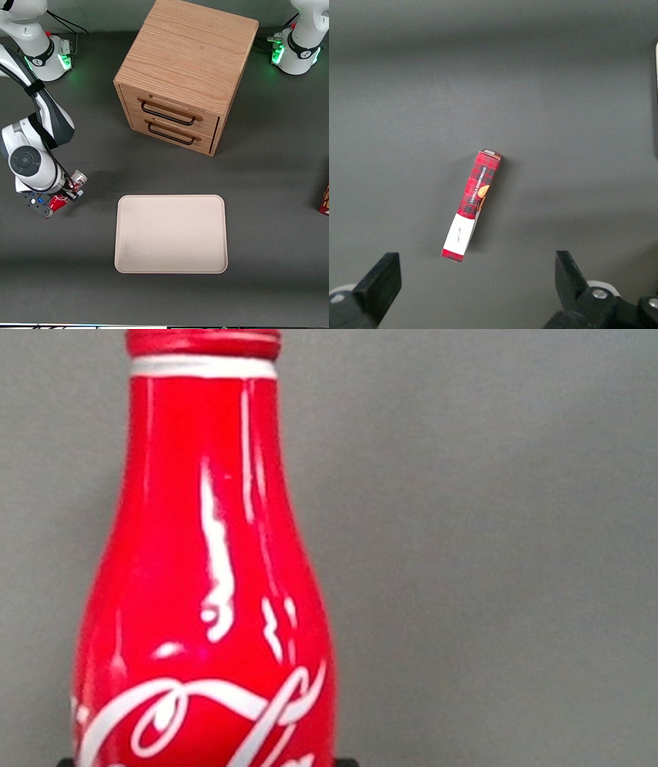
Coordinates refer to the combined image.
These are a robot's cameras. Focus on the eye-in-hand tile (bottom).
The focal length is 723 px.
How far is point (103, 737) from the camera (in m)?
0.12
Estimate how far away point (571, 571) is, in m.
0.26
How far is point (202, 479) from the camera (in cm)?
11.8
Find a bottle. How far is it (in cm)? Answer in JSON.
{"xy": [204, 640], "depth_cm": 11.5}
